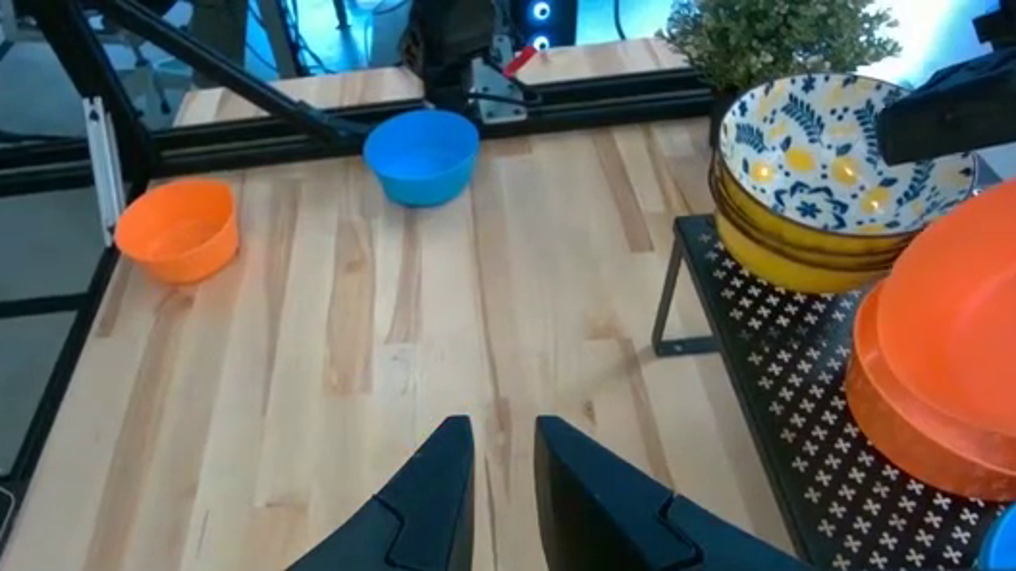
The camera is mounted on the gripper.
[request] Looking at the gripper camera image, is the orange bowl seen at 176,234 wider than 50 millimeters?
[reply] yes
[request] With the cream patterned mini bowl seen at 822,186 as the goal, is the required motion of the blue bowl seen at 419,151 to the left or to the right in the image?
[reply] right
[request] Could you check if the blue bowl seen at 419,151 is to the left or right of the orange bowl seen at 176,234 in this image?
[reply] right
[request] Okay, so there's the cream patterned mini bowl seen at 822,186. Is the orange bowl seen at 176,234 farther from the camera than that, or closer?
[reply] farther
